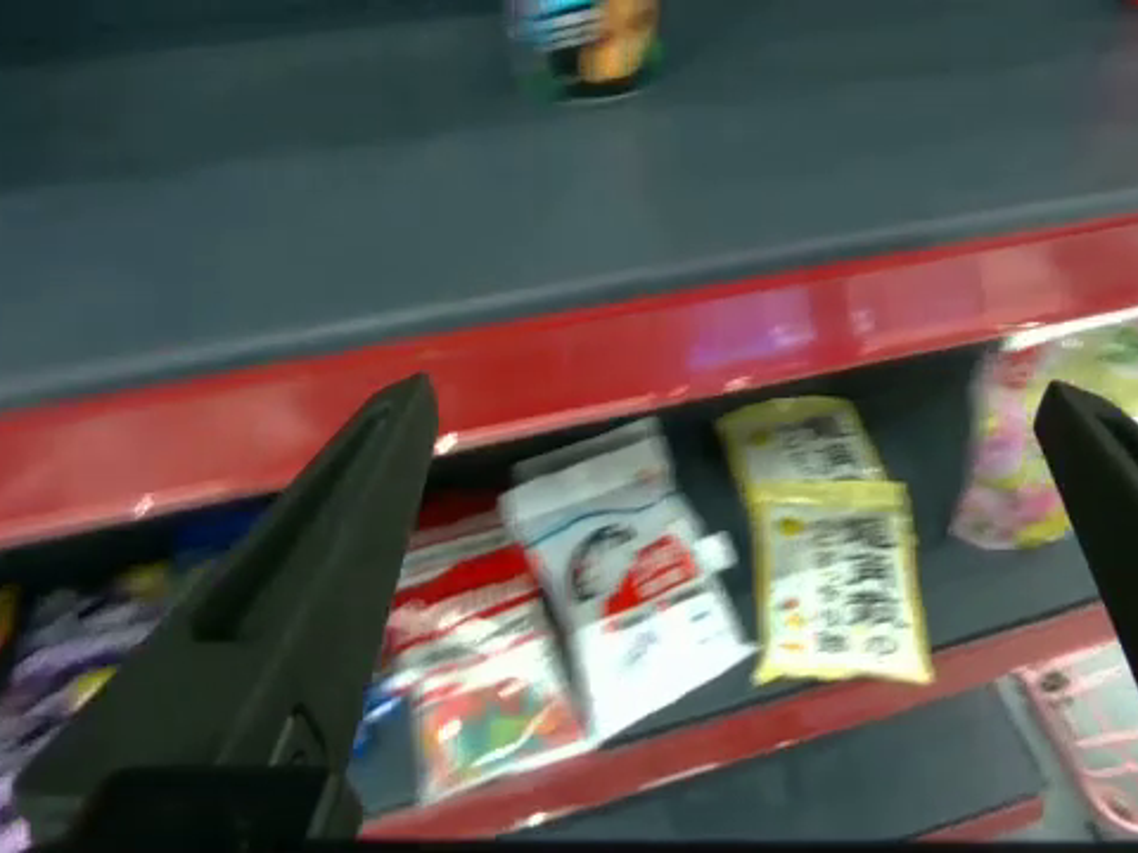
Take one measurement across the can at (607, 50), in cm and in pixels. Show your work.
Physical size ≈ 7.0 cm
Endpoints: (515, 50), (660, 50)
Size in pixels = 660 − 515 = 145 px
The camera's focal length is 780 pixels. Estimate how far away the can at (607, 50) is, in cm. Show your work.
Depth = focal length × physical size / size in pixels = 780 × 7.0 / 145 = 37.7 cm
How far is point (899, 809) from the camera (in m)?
0.910
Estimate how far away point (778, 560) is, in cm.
64.7
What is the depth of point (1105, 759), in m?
1.003
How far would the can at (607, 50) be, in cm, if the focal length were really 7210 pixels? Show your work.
Depth = focal length × physical size / size in pixels = 7210 × 7.0 / 145 = 348.1 cm
